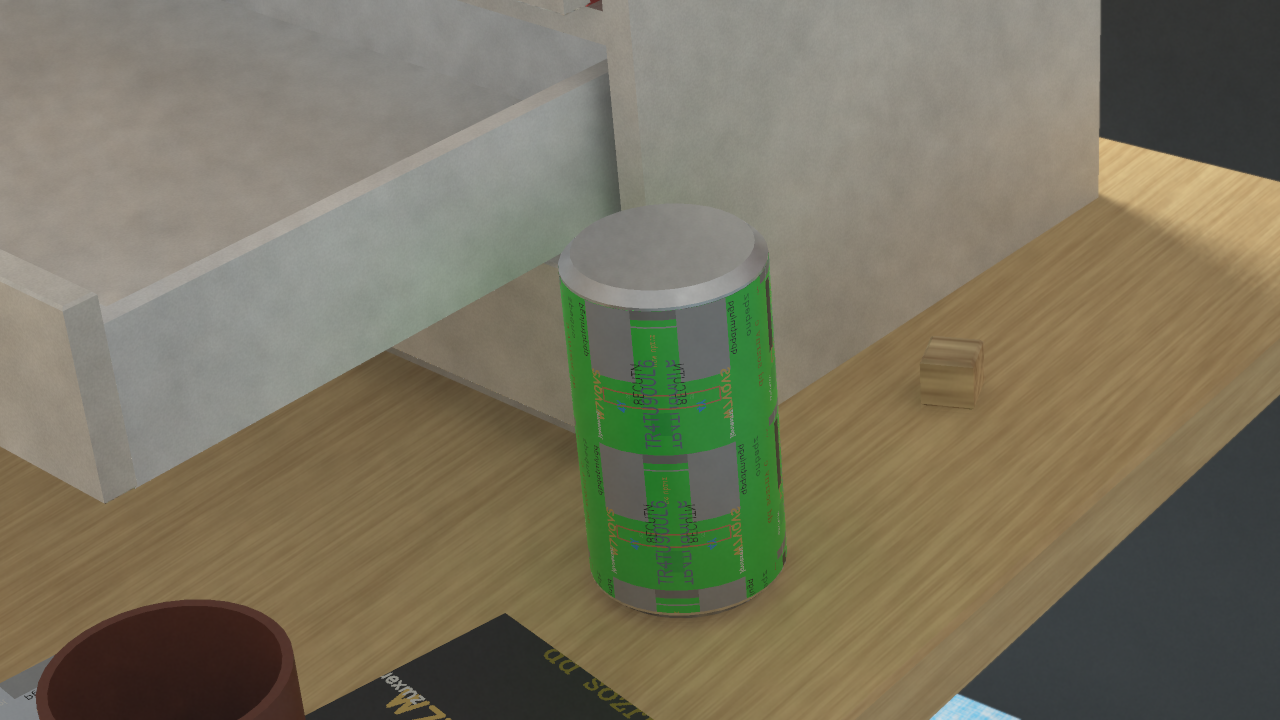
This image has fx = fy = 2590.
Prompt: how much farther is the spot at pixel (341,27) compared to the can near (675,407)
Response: 23.7 centimetres

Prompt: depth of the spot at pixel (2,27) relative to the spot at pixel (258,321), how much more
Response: 30.1 centimetres

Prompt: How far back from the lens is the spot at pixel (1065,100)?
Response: 103.9 centimetres

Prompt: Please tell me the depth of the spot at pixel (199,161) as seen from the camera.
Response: 95.2 centimetres

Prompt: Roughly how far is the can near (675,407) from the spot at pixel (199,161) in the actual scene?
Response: 24.6 centimetres

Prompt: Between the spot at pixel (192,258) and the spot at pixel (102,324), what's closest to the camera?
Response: The spot at pixel (102,324)

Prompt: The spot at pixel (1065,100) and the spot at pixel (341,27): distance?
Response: 29.1 centimetres

